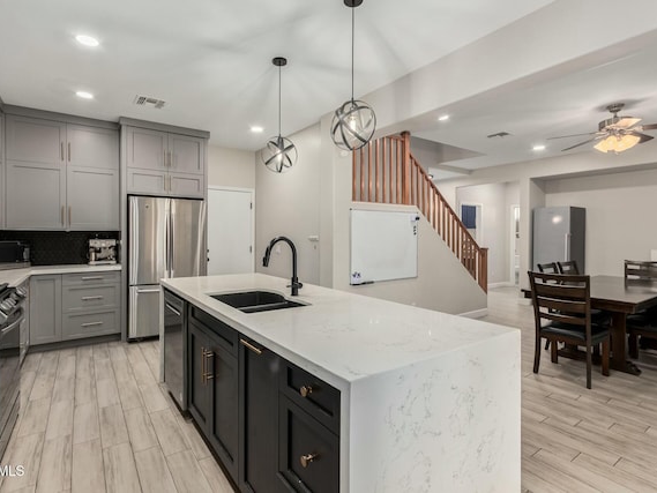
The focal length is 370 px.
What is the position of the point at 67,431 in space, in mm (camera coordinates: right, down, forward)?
(-1702, 1203, 2331)

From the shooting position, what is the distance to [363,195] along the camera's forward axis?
458 centimetres

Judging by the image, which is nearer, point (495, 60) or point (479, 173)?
point (495, 60)

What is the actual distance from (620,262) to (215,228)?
267 inches

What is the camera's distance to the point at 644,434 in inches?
96.7

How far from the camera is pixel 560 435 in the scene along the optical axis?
2.42 metres

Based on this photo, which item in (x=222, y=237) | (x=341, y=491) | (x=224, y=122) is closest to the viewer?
(x=341, y=491)

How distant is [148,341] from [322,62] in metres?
3.69

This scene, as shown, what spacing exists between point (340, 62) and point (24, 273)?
141 inches

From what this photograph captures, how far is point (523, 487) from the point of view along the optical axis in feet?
6.30

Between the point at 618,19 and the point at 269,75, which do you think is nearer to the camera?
the point at 618,19

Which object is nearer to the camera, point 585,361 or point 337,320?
point 337,320

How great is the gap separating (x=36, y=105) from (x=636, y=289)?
21.1 ft

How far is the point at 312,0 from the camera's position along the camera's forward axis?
223 centimetres

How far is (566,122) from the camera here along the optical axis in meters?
4.73

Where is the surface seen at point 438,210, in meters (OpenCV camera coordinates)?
(1.61, -0.53, 5.56)

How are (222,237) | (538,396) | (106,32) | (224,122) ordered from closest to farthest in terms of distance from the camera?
1. (106,32)
2. (538,396)
3. (224,122)
4. (222,237)

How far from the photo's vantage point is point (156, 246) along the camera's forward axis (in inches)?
173

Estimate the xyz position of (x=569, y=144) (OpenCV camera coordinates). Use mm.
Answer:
(3695, -1561, 5864)

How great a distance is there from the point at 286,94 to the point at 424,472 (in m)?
3.37

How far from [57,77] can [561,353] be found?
535 cm

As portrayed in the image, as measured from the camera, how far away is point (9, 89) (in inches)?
134

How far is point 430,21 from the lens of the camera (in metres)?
2.46
